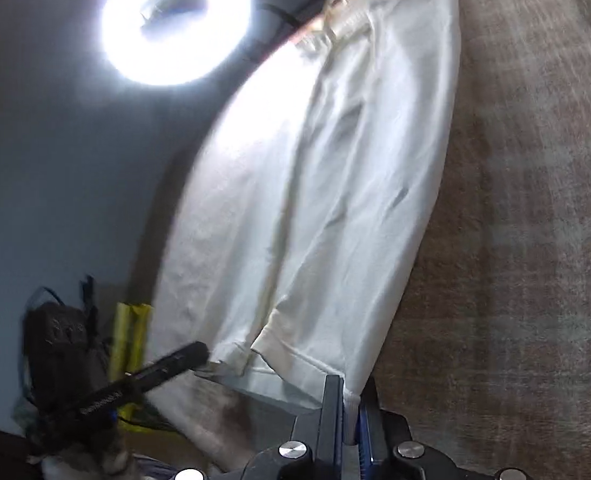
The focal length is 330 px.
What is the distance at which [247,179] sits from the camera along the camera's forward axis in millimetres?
371

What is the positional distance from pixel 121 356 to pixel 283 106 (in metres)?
0.771

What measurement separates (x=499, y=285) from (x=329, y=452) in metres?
0.096

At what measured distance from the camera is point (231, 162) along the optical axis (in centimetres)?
45.5

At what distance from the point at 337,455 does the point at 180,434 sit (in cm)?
31.2

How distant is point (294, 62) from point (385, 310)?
0.440 meters

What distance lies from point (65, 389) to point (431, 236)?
28.4cm

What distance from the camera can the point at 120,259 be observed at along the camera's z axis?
8.006 feet

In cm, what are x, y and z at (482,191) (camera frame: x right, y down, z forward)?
(8.8, -2.7, 14.0)

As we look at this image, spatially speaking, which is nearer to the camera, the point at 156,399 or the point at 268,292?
the point at 268,292

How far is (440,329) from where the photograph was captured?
13.1cm

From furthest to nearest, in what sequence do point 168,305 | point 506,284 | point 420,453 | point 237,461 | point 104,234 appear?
point 104,234 → point 168,305 → point 237,461 → point 506,284 → point 420,453

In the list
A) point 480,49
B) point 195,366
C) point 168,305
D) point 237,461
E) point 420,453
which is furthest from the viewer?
point 168,305

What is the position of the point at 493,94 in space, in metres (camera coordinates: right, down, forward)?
(0.109, -0.091, 0.155)

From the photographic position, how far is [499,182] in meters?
0.134

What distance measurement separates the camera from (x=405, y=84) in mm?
193

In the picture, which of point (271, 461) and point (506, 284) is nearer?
point (271, 461)

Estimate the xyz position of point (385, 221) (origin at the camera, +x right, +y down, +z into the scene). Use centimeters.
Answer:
(4.0, -0.9, 14.6)

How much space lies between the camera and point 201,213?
476mm

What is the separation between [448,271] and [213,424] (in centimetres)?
23.3

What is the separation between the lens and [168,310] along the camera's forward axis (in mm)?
453

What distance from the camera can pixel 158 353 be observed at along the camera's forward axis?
0.440m

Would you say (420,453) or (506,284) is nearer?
(420,453)
